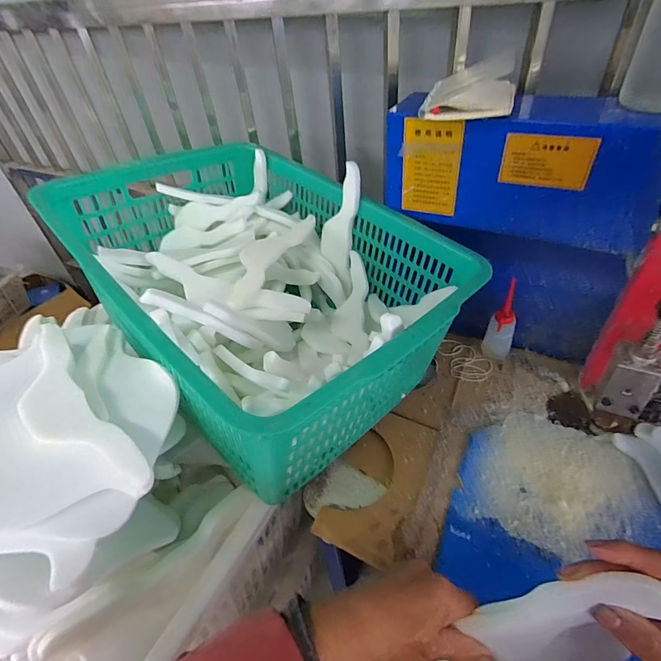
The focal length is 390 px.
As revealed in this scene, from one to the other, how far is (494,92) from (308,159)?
48.9cm

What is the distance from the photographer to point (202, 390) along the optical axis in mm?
334

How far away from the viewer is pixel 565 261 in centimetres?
63.9

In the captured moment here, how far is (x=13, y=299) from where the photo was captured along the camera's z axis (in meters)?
1.542

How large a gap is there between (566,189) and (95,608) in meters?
0.700

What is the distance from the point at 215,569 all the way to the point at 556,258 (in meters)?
0.677

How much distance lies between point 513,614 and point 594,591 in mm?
67

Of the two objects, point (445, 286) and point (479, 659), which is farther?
point (445, 286)

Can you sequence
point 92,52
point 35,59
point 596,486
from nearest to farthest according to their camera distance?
point 596,486
point 92,52
point 35,59

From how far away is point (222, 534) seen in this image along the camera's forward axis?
48.6cm

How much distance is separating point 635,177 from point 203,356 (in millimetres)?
519

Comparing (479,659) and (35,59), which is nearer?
(479,659)

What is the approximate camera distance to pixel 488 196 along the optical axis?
0.533 meters

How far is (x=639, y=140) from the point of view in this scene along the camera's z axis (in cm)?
41.9

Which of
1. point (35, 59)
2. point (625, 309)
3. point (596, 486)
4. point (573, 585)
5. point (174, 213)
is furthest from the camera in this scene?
point (35, 59)

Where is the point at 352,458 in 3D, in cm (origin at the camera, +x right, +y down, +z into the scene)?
(3.7, 21.4, 65.4)

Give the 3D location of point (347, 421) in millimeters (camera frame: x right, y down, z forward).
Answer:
(21, 109, 469)

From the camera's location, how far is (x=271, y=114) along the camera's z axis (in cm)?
82.6

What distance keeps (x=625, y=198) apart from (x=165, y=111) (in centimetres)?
90.0

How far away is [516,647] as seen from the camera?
325 millimetres

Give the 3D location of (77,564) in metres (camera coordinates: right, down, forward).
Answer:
(-0.227, 0.210, 0.352)

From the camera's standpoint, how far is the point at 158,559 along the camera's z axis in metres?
0.444
